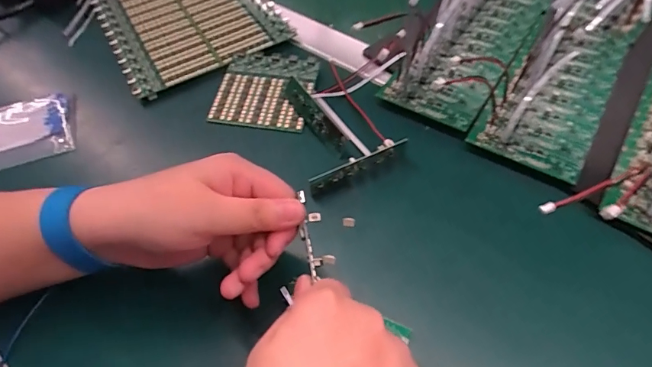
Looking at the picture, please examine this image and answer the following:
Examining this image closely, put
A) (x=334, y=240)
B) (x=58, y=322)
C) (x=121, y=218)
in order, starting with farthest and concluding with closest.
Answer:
(x=334, y=240) > (x=58, y=322) > (x=121, y=218)

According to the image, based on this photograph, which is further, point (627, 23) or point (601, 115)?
point (627, 23)

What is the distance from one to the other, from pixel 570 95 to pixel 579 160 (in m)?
0.074

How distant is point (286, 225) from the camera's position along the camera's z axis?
0.792ft

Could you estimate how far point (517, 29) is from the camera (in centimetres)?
45.0

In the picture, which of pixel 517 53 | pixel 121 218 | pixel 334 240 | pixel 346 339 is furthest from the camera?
pixel 517 53

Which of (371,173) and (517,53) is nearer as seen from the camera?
(371,173)

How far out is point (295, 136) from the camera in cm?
38.4

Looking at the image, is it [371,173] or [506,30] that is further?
[506,30]

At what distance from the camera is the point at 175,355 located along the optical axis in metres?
0.303

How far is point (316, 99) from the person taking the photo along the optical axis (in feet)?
1.255

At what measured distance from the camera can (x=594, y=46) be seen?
424mm

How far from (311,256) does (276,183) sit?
0.047 m

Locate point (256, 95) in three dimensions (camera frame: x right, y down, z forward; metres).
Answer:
(-0.066, -0.084, 0.410)

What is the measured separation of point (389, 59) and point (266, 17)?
0.595 feet

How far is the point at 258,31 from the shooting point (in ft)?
1.596

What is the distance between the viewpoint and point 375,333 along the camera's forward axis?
189 millimetres

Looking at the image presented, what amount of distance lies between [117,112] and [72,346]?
12.60 inches

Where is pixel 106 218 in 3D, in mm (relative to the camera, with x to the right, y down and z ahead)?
(-123, 19, 240)

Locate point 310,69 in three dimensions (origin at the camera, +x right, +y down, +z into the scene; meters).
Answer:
(-0.016, -0.113, 0.427)

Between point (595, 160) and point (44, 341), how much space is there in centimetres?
42.3

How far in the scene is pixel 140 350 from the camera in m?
0.301

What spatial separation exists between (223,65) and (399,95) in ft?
0.632
